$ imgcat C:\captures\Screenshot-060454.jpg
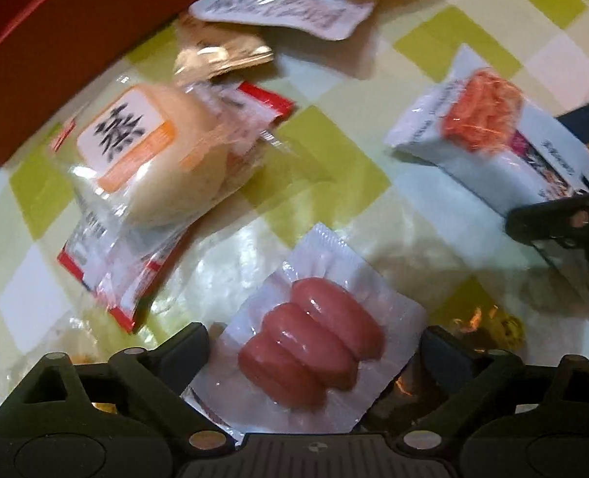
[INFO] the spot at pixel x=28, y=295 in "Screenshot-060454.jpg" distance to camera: 15.3 centimeters
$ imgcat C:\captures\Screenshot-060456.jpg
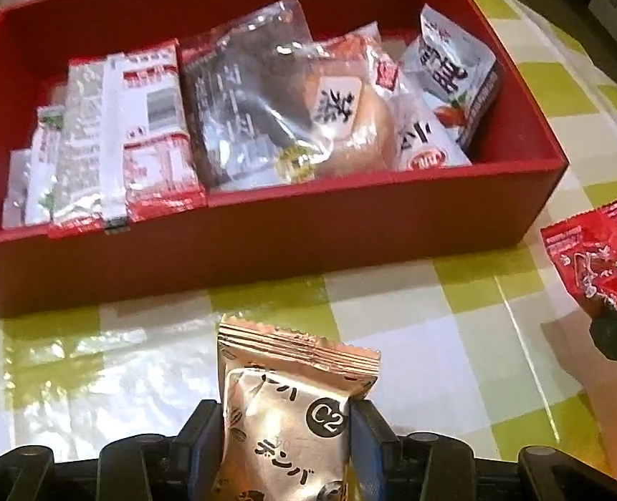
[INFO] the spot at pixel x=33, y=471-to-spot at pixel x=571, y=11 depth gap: 55.2 centimeters
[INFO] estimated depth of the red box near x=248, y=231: 21.6 centimeters
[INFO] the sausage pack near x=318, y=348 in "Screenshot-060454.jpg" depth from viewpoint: 12.6 centimeters
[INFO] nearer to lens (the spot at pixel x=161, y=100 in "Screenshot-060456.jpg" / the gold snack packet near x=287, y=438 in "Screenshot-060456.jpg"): the gold snack packet near x=287, y=438 in "Screenshot-060456.jpg"
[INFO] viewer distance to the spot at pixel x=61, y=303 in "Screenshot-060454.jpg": 15.0 centimeters
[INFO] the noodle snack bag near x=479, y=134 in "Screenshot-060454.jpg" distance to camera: 12.3 centimeters
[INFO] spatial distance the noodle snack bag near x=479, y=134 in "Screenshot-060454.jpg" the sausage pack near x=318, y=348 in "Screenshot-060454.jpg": 10.2 centimeters
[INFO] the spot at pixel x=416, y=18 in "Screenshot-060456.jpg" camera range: 34.3 centimeters
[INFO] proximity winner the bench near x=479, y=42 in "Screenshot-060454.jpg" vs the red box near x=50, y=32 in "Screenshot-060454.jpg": the red box
